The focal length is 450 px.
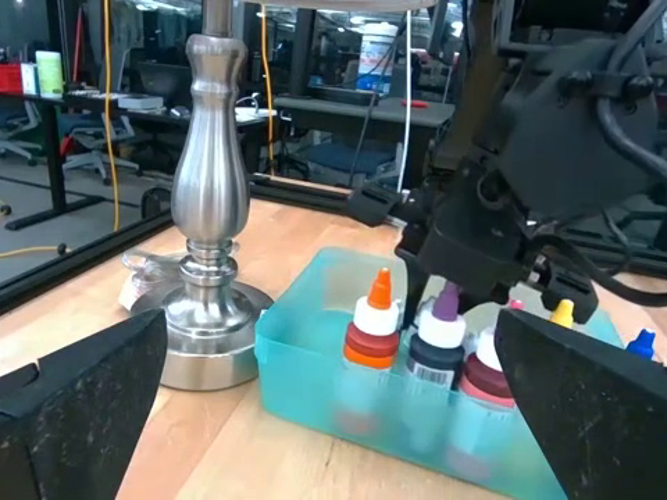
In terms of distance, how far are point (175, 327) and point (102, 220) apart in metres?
2.63

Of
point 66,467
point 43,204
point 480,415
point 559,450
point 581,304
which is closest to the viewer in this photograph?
point 66,467

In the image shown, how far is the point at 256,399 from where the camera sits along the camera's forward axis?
0.33 m

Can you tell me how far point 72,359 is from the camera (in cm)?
7.3

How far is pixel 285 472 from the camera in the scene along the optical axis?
10.94 inches

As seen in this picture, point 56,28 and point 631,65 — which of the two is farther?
point 56,28

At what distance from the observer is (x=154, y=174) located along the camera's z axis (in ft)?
11.53

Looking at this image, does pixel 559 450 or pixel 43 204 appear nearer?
pixel 559 450

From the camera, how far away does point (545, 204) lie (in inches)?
8.53

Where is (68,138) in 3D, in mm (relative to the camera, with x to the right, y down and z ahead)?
(-2038, -862, 3278)

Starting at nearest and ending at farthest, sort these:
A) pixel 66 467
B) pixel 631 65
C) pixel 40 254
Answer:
pixel 66 467
pixel 631 65
pixel 40 254

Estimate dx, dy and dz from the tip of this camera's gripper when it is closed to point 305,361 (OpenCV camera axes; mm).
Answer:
(-19, 52, 180)

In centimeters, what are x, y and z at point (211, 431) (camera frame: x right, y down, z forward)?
(-8.3, 12.3, 29.7)

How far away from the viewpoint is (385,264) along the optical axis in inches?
17.47

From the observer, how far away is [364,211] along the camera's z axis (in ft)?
1.11

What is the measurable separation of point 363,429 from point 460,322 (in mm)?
95

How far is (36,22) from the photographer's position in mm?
3263

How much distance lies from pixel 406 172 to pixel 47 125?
7.258 ft

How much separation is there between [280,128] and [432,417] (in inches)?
55.63

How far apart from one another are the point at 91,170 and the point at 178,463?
3668 millimetres

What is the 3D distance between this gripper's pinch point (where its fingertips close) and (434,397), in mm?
184

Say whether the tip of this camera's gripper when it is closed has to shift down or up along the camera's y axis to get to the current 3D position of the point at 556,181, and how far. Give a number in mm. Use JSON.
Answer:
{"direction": "up", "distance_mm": 52}

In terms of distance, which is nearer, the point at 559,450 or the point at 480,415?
the point at 559,450

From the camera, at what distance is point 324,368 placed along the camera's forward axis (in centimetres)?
28.7

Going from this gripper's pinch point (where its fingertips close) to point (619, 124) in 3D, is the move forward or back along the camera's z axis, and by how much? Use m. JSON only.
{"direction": "forward", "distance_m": 0.097}

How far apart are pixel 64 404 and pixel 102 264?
479 millimetres

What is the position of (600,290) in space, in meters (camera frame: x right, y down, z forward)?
(0.361, 0.056, 0.643)
